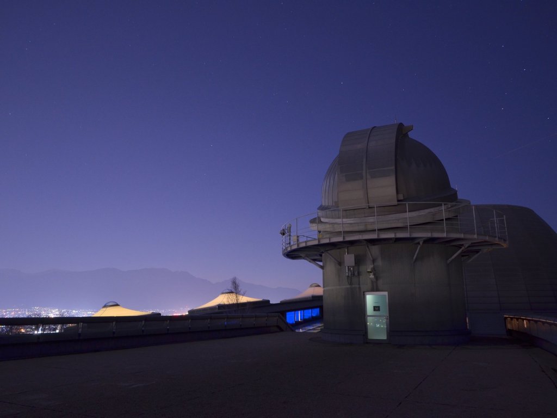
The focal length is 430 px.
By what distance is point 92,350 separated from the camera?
15.6 meters

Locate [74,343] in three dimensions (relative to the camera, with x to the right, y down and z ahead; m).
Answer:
(-7.13, 4.71, 15.09)

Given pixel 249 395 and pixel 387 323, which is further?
pixel 387 323

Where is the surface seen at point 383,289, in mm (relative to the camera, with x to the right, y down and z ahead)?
(4884, 3768, 20109)

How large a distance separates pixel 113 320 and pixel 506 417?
14109 mm

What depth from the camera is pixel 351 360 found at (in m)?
13.7

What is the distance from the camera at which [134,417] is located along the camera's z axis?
21.7 ft

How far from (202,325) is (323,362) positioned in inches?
403

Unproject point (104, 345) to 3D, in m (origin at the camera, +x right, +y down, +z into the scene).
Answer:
(-6.53, 5.13, 16.16)

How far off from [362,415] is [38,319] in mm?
11391

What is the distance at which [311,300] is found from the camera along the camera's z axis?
194 feet

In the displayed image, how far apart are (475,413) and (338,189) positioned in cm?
1512

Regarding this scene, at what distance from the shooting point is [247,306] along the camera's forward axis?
54125mm

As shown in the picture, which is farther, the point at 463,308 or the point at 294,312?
the point at 294,312

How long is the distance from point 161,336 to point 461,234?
14.0m

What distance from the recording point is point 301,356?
579 inches

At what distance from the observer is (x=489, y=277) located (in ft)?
148

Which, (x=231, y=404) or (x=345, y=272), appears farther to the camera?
(x=345, y=272)

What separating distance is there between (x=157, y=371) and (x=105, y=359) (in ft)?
11.0

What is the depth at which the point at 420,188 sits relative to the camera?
2106 centimetres

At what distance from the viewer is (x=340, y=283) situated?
21.5 meters

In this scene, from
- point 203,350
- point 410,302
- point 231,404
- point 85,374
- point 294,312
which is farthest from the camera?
point 294,312

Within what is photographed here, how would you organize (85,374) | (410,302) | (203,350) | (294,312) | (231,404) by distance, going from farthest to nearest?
(294,312), (410,302), (203,350), (85,374), (231,404)
